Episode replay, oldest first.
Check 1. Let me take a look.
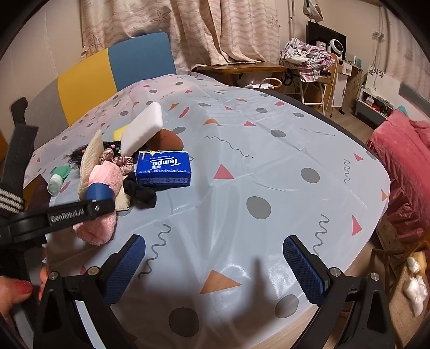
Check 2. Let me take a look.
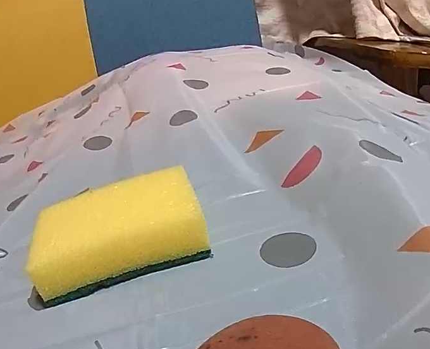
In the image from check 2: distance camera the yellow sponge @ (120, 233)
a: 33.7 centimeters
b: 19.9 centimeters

b

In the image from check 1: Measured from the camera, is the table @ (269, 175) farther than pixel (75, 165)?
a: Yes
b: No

b

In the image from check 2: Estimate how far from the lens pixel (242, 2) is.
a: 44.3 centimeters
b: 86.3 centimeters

b

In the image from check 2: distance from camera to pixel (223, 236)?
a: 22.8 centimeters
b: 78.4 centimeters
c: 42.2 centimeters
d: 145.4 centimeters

a

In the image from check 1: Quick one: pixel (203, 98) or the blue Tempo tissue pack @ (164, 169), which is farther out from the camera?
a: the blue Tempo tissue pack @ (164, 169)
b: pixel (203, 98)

b

